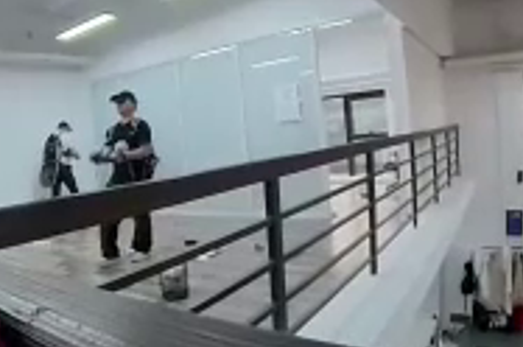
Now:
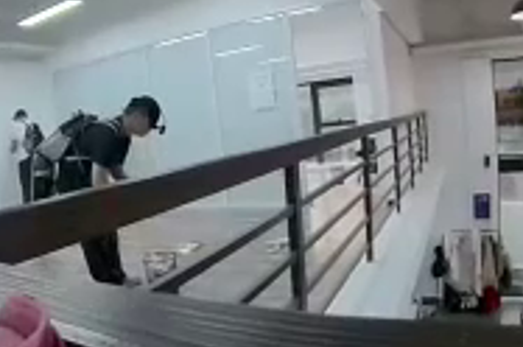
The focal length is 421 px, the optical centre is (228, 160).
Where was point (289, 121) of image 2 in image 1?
[315, 133]
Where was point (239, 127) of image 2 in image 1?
[264, 138]
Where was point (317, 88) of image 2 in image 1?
[350, 100]
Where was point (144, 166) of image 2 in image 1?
[173, 175]
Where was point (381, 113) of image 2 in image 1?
[404, 126]
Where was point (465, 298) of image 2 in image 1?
[494, 316]
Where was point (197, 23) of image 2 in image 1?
[225, 38]
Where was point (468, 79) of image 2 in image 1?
[501, 93]
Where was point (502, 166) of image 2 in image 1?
out of view
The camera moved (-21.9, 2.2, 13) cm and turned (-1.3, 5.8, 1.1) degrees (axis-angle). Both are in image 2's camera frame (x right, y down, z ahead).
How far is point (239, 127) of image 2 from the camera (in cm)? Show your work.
In image 1: (264, 138)
Lens distortion: small
With the camera's turn undone = (264, 138) rotated by (1.3, -5.8, -1.1) degrees = (221, 128)
Shift in x = 221 - 239 = -18 px
Pixels from centre = 221 - 228 = -7 px
Depth = (focal length · move right - pixels from centre · move ahead) / shift = (421 · (-21.9) - (-7) · 13) / (-18) = (-9219.9 - (-91)) / (-18) = -9128.9 / (-18) = 507.2 cm
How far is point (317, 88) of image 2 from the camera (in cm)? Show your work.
In image 1: (350, 100)
Lens distortion: small
With the camera's turn undone = (350, 100) rotated by (1.3, -5.8, -1.1) degrees = (304, 90)
Shift in x = 304 - 317 = -13 px
Pixels from centre = 304 - 228 = 76 px
Depth = (focal length · move right - pixels from centre · move ahead) / shift = (421 · (-21.9) - 76 · 13) / (-13) = (-9219.9 - 988) / (-13) = -10207.9 / (-13) = 785.2 cm
